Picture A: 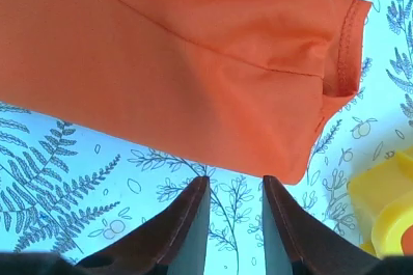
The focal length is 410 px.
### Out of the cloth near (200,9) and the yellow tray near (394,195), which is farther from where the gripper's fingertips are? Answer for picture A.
the yellow tray

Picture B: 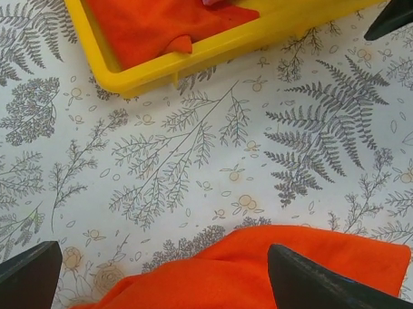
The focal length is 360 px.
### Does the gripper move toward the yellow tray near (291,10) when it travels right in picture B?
yes

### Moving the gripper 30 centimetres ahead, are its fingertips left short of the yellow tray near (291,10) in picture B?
no

